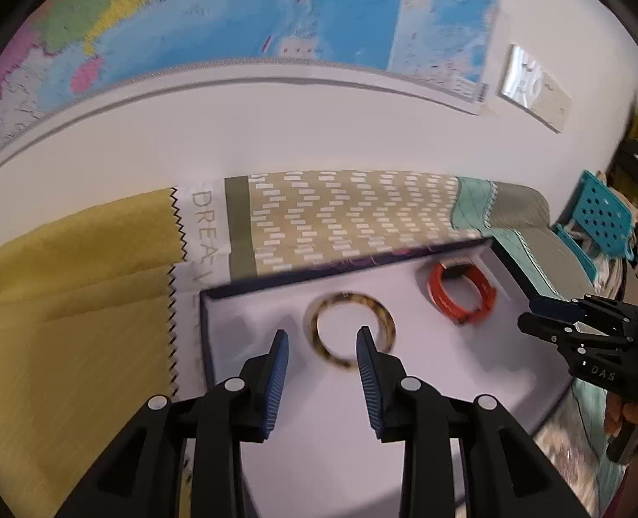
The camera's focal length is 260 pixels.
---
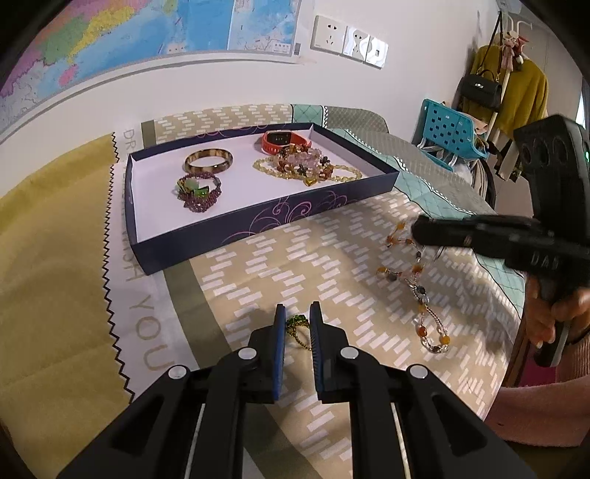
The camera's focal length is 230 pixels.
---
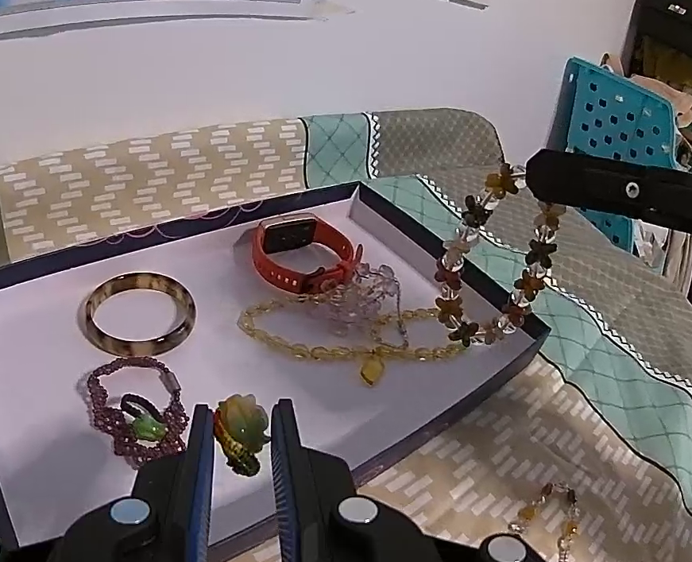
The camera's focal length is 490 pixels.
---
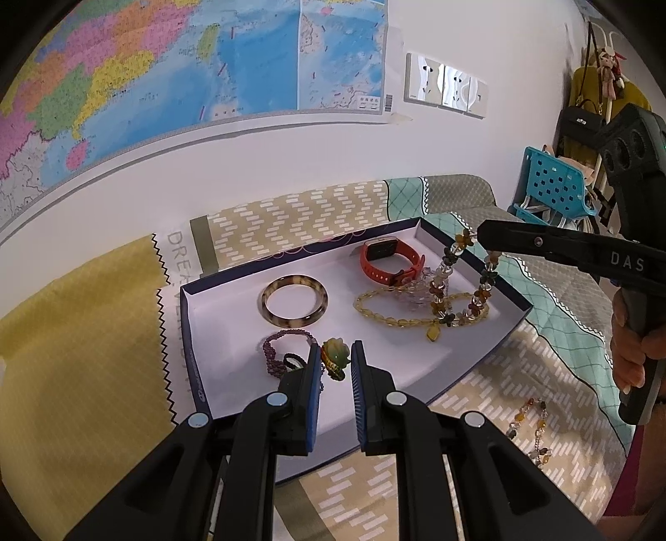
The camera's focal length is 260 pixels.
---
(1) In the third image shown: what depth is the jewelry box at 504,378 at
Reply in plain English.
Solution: The jewelry box at 504,378 appears at a camera distance of 26.3 centimeters.
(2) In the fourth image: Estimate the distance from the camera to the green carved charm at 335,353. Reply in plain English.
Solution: From where the picture was taken, the green carved charm at 335,353 is about 12.3 centimeters away.
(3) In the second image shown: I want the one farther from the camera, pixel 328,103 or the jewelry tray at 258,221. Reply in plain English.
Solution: Given pixel 328,103 and the jewelry tray at 258,221, the farther one from the lens is pixel 328,103.
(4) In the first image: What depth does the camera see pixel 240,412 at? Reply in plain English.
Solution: The depth of pixel 240,412 is 6.6 centimeters.
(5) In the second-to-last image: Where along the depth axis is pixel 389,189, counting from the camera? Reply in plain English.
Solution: Measured from the camera, pixel 389,189 is 43.3 centimeters away.
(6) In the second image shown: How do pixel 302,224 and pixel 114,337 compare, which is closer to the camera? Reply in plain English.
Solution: Comparing pixel 302,224 with pixel 114,337, the nearer to the camera is pixel 114,337.
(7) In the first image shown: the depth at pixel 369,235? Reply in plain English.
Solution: Pixel 369,235 has a depth from the camera of 30.2 centimeters.
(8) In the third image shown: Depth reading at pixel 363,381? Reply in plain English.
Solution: Measured from the camera, pixel 363,381 is 25.7 centimeters away.
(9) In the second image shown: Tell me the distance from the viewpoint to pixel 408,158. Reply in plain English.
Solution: The distance from the camera to pixel 408,158 is 38.1 centimeters.
